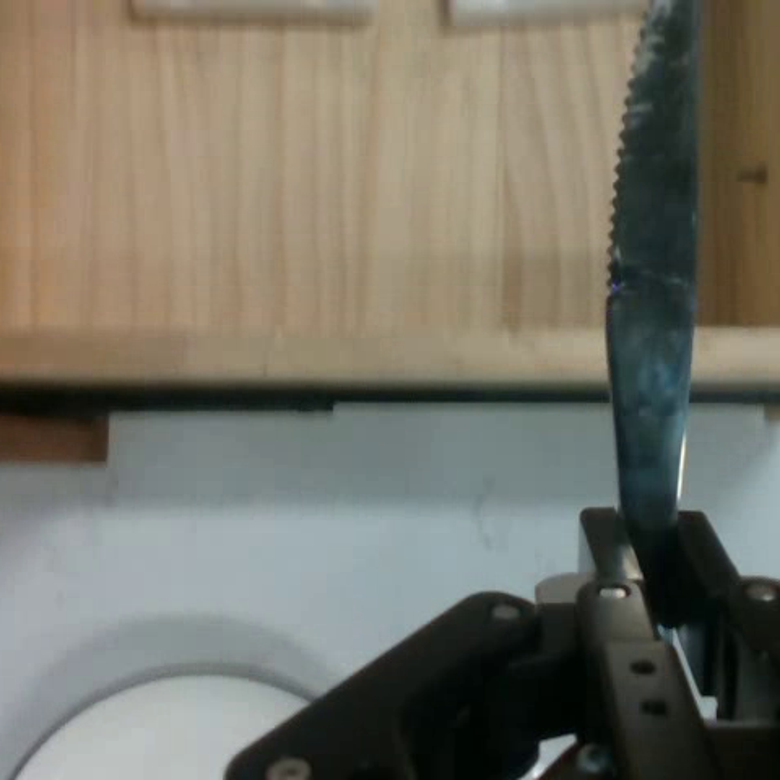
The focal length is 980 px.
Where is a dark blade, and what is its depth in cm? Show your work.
Location: (650, 309)
Edge pixels: (606, 308), (694, 311)
Span in the image = √((694 - 606)² + (311 - 308)²) = 88 px
Physical span ≈ 1.5 cm
Depth = focal length · physical span / span in the image = 980 · 1.5 / 88 = 16.7 cm
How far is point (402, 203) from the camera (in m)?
0.437
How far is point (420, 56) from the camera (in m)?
0.439
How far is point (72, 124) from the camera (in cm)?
43.5
